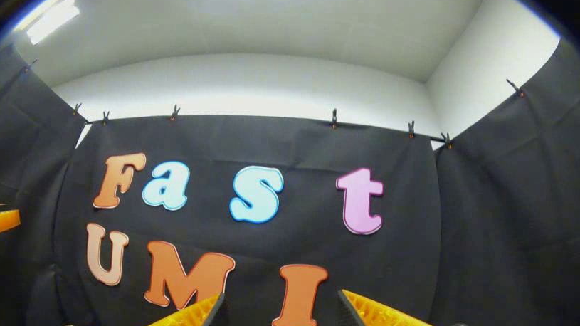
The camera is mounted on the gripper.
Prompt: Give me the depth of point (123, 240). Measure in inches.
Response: 26 in

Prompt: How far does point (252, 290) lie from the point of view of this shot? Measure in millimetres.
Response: 613 mm

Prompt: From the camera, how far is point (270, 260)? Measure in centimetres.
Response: 66 cm

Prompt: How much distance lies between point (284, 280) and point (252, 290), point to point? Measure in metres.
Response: 0.11 m

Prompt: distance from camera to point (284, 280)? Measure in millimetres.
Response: 630 mm

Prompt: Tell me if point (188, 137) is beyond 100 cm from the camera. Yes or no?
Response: No

